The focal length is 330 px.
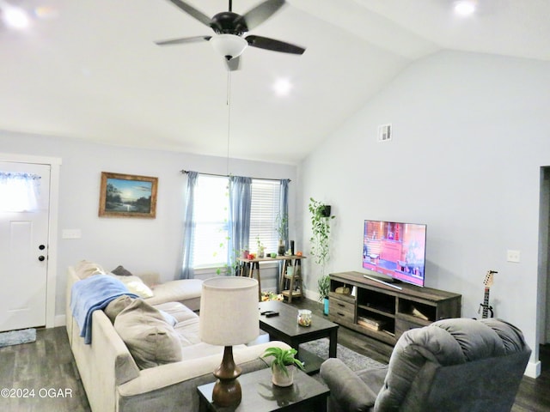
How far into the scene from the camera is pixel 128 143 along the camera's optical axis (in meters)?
4.64

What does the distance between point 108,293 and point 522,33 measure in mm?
3777

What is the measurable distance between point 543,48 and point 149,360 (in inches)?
149

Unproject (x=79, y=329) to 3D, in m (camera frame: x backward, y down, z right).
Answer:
(-2.65, 0.99, -1.56)

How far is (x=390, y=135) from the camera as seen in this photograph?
461cm

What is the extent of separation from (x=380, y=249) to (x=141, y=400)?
3.37 meters

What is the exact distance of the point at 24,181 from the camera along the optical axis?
4.00m

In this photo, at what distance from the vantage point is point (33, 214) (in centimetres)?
407

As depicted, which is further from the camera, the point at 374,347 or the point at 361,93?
the point at 361,93

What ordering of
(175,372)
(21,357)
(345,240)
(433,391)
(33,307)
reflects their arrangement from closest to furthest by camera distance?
(433,391) < (175,372) < (21,357) < (33,307) < (345,240)

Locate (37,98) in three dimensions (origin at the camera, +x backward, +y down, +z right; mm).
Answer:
(-3592, -1170, -2577)

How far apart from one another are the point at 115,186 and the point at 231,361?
367cm

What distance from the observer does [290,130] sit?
17.1ft

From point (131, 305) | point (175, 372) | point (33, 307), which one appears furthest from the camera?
point (33, 307)

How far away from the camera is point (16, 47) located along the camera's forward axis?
3021 mm

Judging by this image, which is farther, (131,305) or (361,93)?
(361,93)

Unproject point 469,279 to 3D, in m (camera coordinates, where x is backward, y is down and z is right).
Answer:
(-3.65, 0.81, 2.15)

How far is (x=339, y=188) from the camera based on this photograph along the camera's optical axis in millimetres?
5363

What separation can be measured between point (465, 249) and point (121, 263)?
4.38 m

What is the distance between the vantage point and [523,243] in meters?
3.25

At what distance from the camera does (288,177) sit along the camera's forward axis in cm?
630

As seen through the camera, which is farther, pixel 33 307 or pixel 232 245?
pixel 232 245

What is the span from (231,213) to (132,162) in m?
1.72
